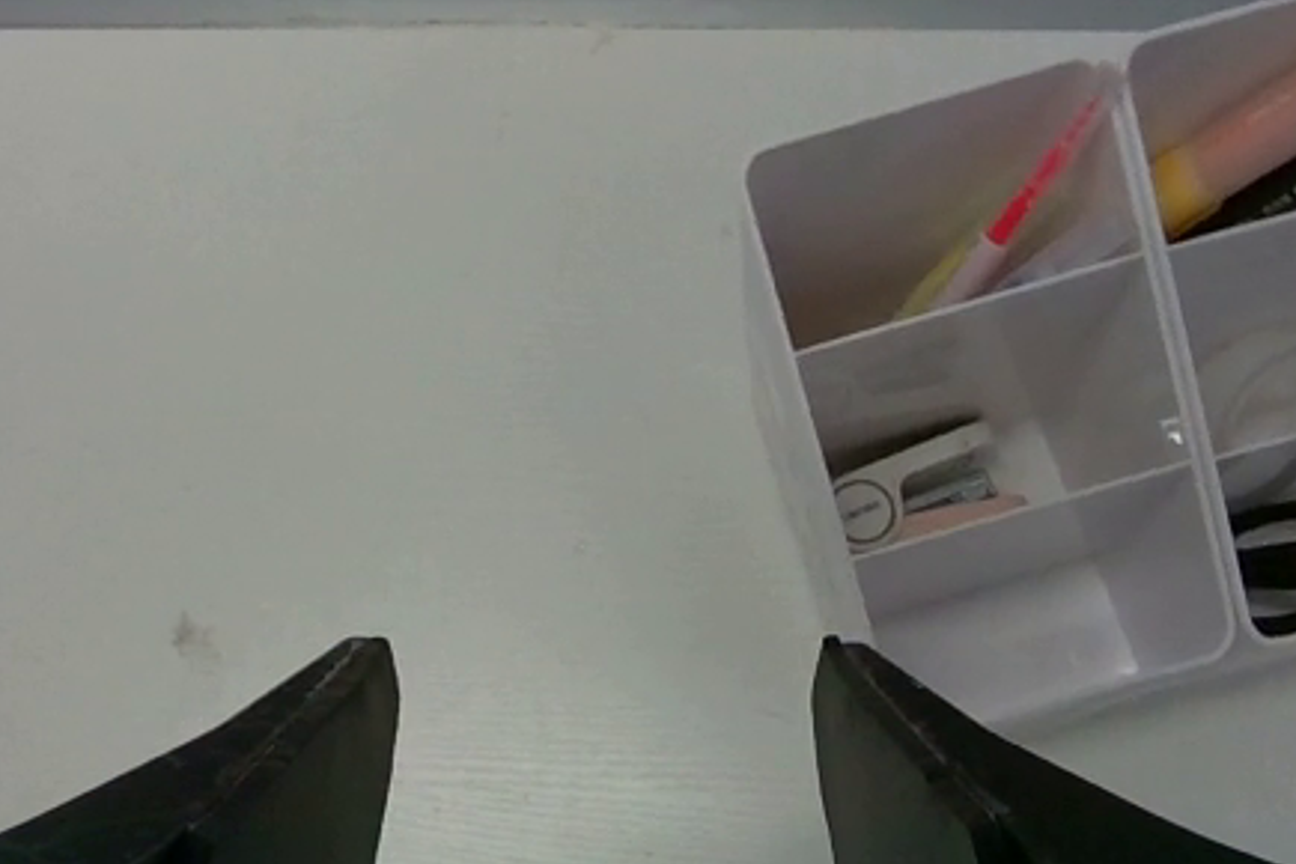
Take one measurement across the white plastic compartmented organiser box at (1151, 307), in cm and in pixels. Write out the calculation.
Real size ~ 15.8 cm
Opposite edges: (1088, 67), (1246, 664)
Size in pixels = sqrt((1246 - 1088)**2 + (664 - 67)**2) = 618 px
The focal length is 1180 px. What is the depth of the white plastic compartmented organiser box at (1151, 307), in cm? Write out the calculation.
Distance from the camera = focal length * real size / size in pixels = 1180 * 15.8 / 618 = 30.2 cm
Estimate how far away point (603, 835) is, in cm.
37.7
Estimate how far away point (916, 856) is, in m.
0.100
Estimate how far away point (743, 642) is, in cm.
39.1
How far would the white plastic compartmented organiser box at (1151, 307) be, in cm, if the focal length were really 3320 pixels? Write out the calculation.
Distance from the camera = focal length * real size / size in pixels = 3320 * 15.8 / 618 = 84.9 cm
